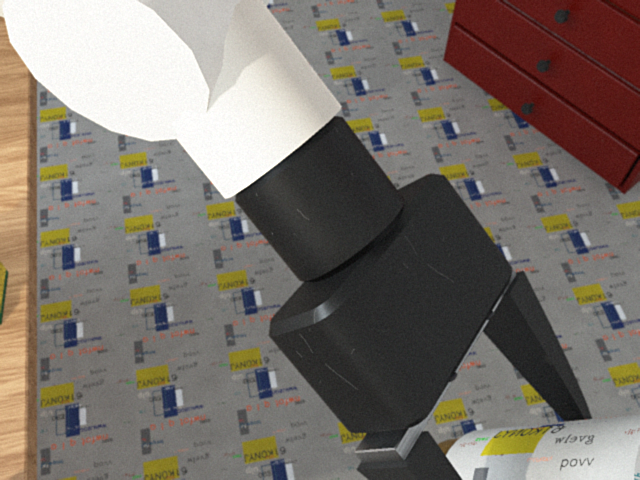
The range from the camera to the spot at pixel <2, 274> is 710 mm.
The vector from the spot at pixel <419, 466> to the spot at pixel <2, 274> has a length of 588 mm.
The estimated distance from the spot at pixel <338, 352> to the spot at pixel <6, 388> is 533 mm.
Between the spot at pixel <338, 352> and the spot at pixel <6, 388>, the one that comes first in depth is the spot at pixel <338, 352>.
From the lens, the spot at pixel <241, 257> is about 1530 mm away.
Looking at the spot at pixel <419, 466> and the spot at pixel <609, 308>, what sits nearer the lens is the spot at pixel <419, 466>.
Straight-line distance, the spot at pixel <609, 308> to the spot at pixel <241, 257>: 774 mm.
